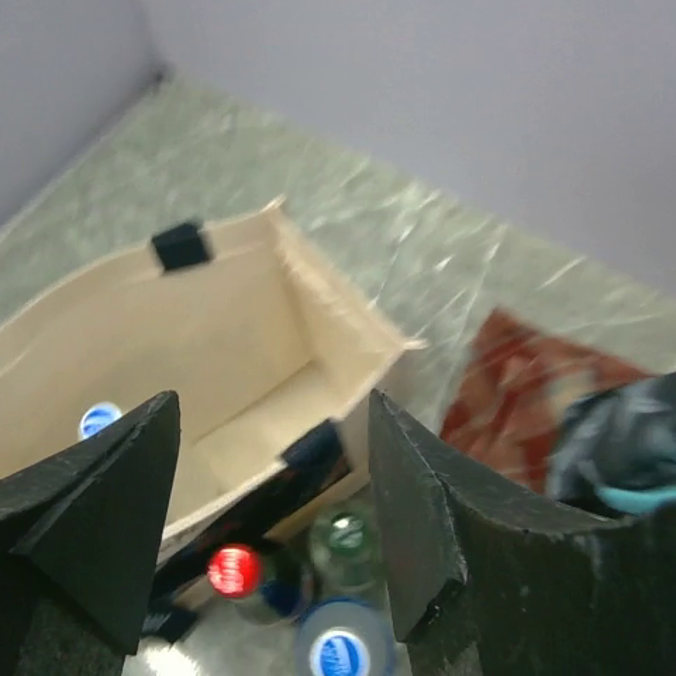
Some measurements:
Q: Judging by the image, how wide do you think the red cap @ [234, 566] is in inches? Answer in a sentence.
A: The span of the red cap @ [234, 566] from edge to edge is 1.1 inches.
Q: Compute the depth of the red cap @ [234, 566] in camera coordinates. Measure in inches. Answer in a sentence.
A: The red cap @ [234, 566] is at a depth of 11.3 inches.
